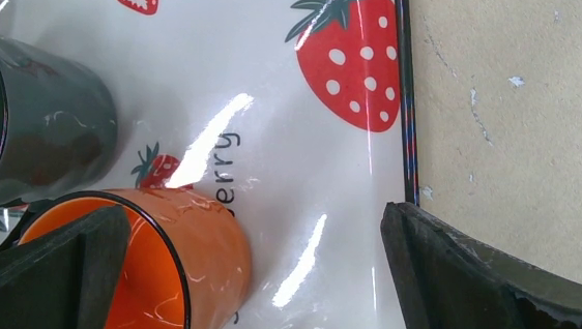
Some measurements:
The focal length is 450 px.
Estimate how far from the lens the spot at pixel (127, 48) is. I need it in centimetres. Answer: 26.4 cm.
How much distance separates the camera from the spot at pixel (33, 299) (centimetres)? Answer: 9.3 cm.
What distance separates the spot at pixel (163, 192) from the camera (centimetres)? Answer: 21.3 cm.
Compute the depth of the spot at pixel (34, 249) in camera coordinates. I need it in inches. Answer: 3.9 in.
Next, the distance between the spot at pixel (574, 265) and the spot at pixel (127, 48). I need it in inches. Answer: 10.5 in.
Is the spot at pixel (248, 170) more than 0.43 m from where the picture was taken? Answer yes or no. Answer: No.
